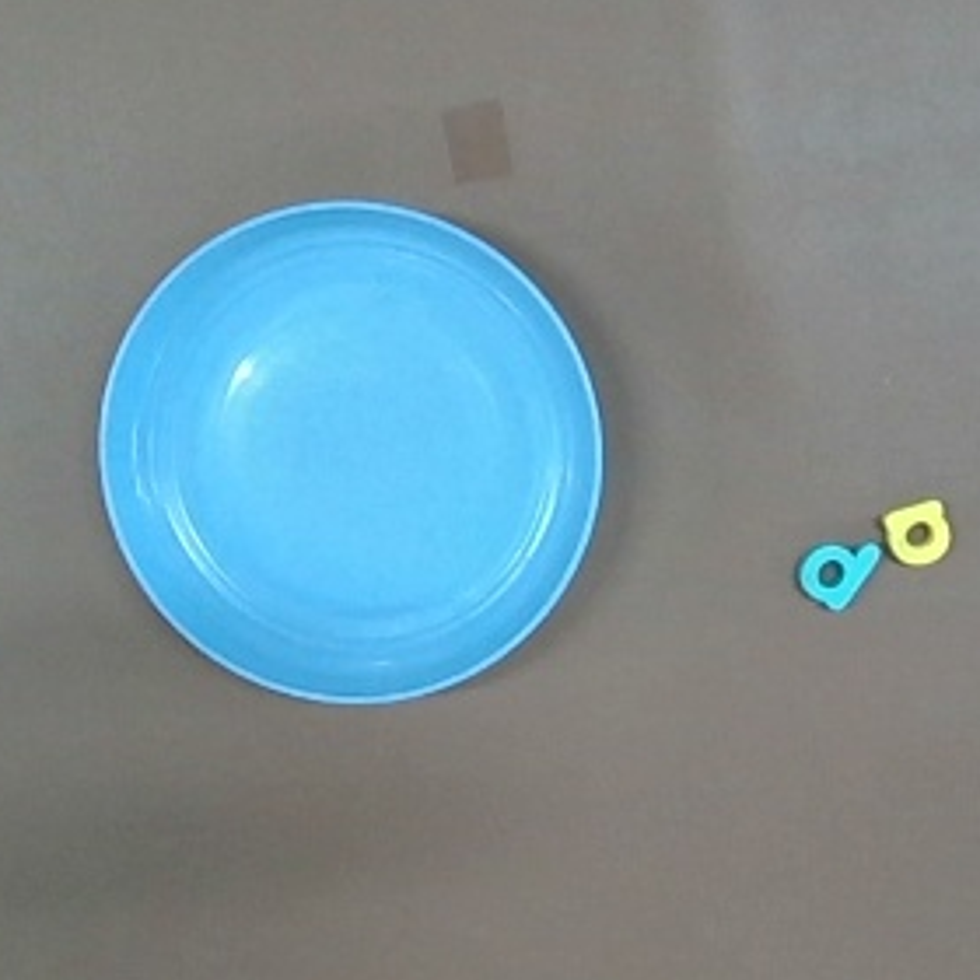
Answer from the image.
Input: Width across the blue plate, please. A rough figure will do.
Output: 8 inches
Input: Camera distance of the blue plate? A rough figure will do.
Output: 22 inches
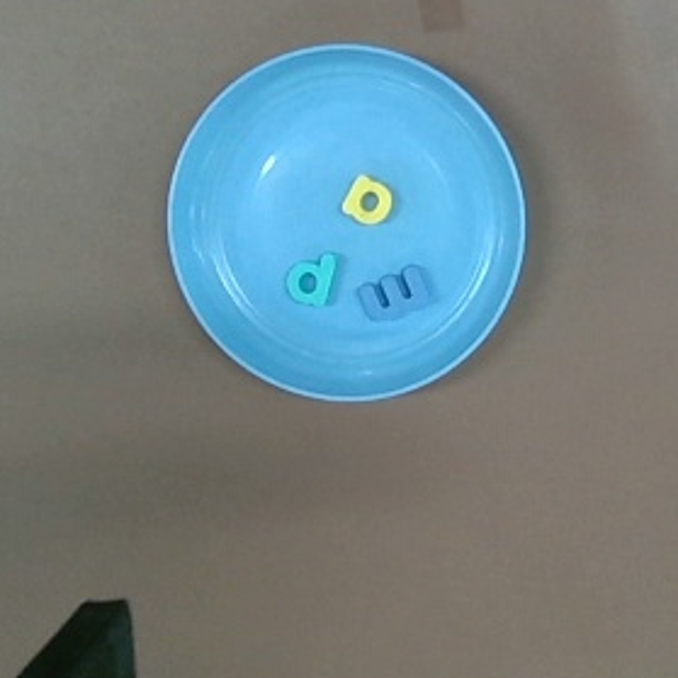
Input: Camera distance of the blue plate? A rough figure will do.
Output: 21 inches
